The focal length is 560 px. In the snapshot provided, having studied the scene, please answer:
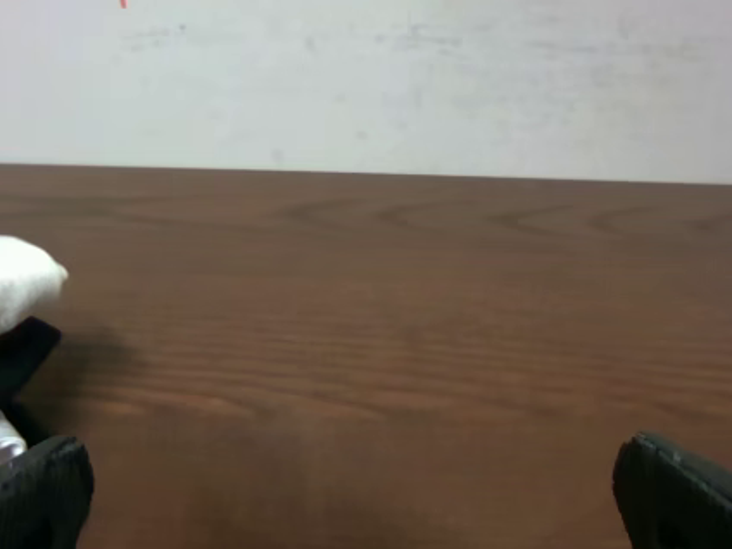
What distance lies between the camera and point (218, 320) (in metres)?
0.387

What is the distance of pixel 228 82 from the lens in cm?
54.2

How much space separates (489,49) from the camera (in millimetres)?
531

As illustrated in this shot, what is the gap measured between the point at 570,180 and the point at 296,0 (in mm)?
339

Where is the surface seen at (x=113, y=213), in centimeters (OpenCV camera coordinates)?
(-23.3, -5.7, 51.0)

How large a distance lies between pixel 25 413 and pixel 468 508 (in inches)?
9.02

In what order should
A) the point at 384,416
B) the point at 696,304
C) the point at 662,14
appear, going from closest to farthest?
the point at 384,416 < the point at 696,304 < the point at 662,14

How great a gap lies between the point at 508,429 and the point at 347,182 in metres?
0.341

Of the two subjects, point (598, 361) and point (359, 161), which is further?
point (359, 161)

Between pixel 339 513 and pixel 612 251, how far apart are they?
348 mm

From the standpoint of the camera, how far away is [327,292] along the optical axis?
0.421 m

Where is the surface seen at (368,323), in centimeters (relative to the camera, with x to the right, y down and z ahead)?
(0.2, 3.4, 39.1)

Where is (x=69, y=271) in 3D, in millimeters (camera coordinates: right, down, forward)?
(-229, -2, 427)

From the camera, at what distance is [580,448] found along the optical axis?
0.310 metres

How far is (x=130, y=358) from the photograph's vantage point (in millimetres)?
351

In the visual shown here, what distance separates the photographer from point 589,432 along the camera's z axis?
32.0 cm

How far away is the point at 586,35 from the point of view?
52.7cm

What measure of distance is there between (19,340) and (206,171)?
37.3 cm

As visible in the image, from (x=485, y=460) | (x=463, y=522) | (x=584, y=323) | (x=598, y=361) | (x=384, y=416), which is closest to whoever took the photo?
(x=463, y=522)

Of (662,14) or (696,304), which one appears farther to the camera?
(662,14)

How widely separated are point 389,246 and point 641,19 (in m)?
0.322

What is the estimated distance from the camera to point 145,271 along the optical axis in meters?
0.432
